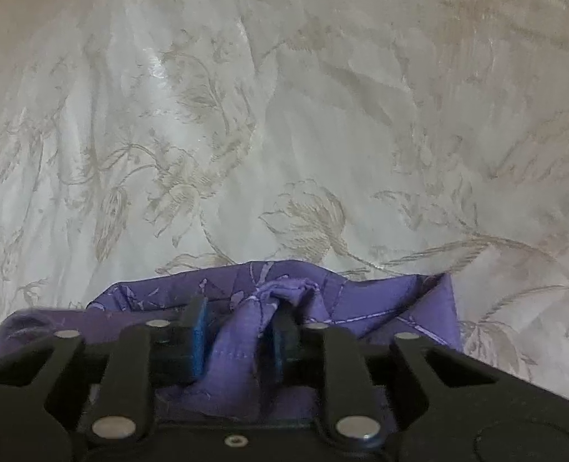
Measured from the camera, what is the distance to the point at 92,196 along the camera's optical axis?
314 millimetres

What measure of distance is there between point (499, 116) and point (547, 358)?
98mm

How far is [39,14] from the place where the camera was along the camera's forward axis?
63.4 centimetres

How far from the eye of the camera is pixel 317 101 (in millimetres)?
224

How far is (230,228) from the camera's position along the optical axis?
0.739ft

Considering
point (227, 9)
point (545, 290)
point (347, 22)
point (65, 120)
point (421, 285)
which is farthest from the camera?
point (65, 120)

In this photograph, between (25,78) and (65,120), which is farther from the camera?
(25,78)

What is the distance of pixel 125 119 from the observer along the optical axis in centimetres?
32.0

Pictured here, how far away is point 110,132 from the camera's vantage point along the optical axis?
32.6 centimetres

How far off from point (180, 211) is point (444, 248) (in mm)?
159

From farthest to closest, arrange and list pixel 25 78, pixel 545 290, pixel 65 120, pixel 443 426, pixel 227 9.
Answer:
pixel 25 78
pixel 65 120
pixel 227 9
pixel 545 290
pixel 443 426

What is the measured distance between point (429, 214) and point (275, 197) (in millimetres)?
84

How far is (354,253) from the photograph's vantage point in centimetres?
18.6

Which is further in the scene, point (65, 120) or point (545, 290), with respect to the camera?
point (65, 120)

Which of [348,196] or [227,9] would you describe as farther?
[227,9]

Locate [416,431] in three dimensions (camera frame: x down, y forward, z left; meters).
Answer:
(0.031, 0.057, -0.021)

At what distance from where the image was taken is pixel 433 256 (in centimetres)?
16.5

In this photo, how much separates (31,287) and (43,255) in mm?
32

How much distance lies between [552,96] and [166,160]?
0.239 m

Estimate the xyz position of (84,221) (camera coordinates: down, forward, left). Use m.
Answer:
(-0.007, 0.309, 0.161)

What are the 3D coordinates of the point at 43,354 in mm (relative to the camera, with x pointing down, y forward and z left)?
(28, 76, 51)

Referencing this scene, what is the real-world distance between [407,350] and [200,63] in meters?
0.277

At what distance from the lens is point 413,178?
0.181 m
